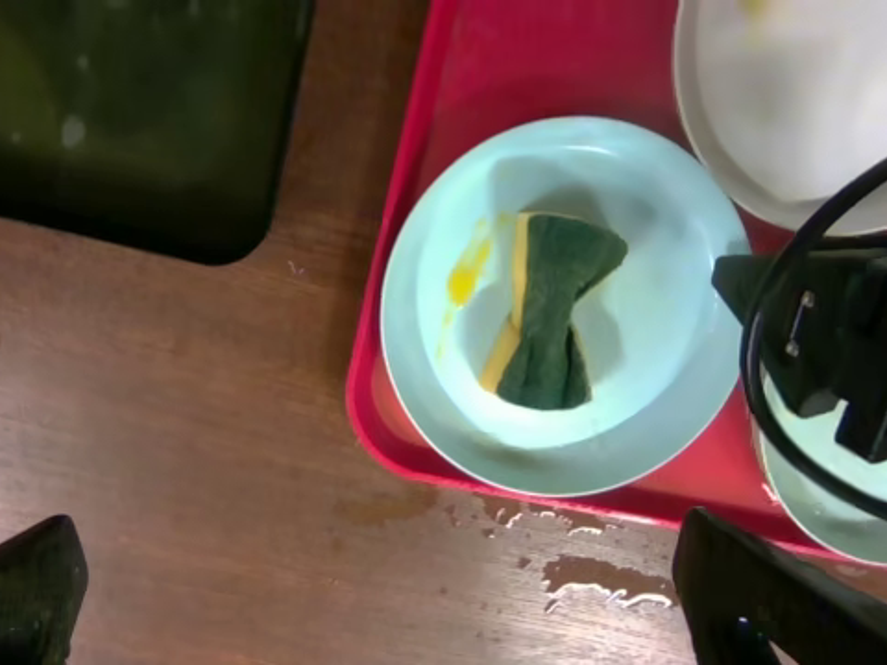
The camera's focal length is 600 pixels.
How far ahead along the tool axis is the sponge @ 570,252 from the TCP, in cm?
Around 19.9 centimeters.

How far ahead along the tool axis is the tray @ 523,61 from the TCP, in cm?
Around 24.9 centimeters.

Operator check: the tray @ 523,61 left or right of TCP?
Right.

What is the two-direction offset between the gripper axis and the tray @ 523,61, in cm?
Right by 6.8 centimeters / up by 6.3 centimeters.

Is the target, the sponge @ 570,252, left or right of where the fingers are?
Right.

